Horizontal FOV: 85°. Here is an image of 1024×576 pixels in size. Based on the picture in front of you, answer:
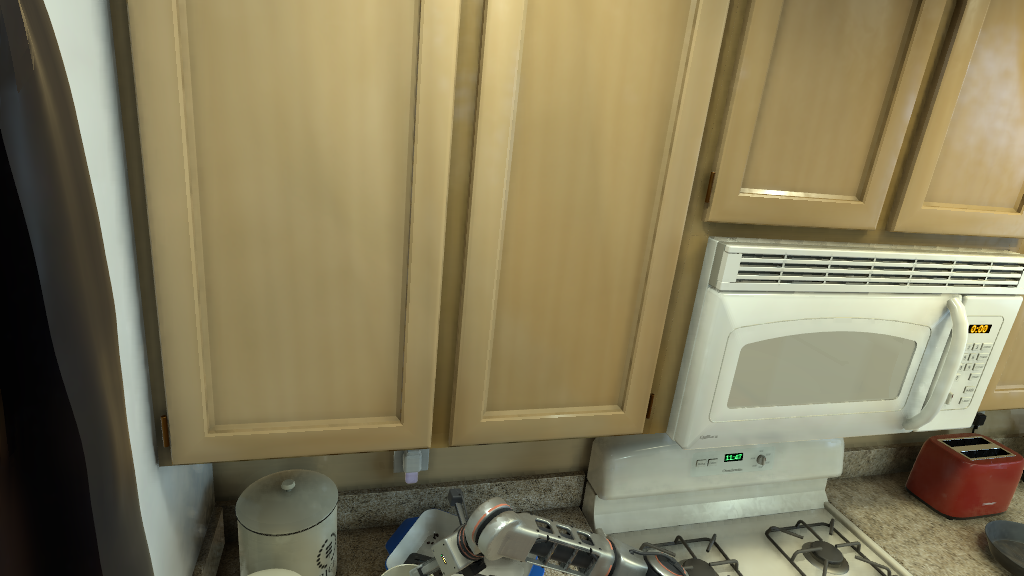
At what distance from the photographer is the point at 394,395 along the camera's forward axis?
3.078 feet

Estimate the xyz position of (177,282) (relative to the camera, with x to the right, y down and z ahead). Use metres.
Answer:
(-0.464, -0.008, 0.780)

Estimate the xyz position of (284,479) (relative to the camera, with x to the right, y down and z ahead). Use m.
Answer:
(-0.481, 0.405, 1.189)

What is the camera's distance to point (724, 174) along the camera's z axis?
95.0cm

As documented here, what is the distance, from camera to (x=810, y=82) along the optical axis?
95.1 cm

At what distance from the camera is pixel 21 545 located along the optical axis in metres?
0.425

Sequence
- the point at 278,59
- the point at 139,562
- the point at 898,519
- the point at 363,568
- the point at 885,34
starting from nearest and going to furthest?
the point at 139,562
the point at 278,59
the point at 885,34
the point at 363,568
the point at 898,519

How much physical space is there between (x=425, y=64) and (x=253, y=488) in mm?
920

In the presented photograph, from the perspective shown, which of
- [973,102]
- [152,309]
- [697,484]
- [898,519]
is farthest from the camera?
[898,519]

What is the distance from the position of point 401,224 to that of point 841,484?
5.449 feet

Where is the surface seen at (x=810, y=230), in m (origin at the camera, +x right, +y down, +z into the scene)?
(0.563, -0.108, 1.061)

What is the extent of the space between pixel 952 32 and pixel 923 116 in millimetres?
142

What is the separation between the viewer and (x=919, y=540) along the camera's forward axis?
5.066ft

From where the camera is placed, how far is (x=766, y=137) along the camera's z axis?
37.92 inches

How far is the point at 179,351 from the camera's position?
81.1 cm

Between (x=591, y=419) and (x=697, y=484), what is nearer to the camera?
(x=591, y=419)

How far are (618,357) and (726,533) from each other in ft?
2.644

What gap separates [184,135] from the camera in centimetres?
72.5

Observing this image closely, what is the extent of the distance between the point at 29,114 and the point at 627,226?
780 mm

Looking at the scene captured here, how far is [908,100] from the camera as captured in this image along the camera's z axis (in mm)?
999

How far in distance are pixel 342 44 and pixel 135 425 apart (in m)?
0.597

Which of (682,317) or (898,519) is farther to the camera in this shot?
(898,519)

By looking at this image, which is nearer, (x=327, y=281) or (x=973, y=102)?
(x=327, y=281)
